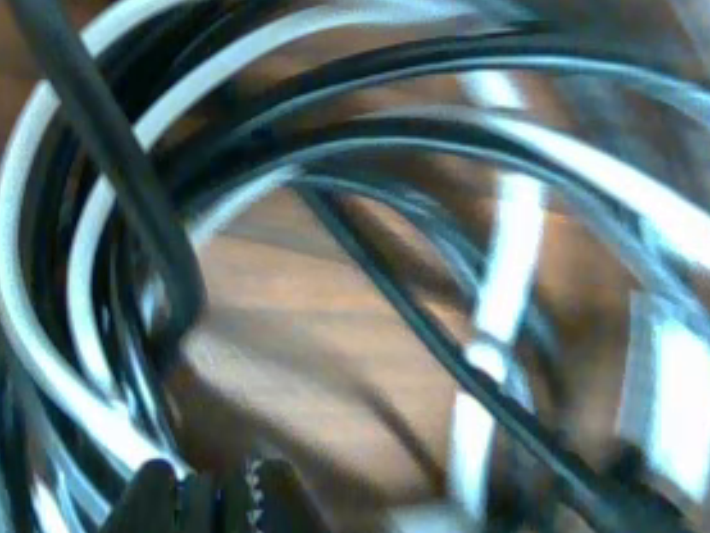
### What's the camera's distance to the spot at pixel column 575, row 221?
16.0 cm

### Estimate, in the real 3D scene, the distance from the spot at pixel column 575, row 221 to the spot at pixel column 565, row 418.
3.8 cm

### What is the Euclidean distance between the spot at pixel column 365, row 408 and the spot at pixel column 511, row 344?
2.9 cm

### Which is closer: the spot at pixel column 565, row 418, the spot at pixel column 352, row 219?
the spot at pixel column 352, row 219

